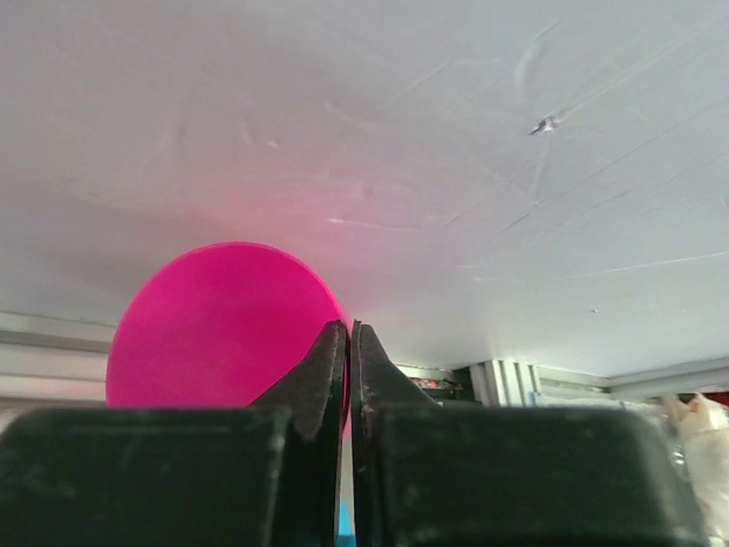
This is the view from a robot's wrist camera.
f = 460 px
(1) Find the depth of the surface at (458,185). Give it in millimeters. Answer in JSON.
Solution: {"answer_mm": 173}
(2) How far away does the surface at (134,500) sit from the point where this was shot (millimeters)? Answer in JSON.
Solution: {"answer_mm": 30}
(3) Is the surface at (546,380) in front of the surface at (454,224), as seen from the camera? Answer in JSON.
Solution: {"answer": false}
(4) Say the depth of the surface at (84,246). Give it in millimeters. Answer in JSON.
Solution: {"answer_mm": 189}
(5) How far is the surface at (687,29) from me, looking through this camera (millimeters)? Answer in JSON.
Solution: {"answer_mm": 117}
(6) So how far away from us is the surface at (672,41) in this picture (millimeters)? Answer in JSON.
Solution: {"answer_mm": 119}
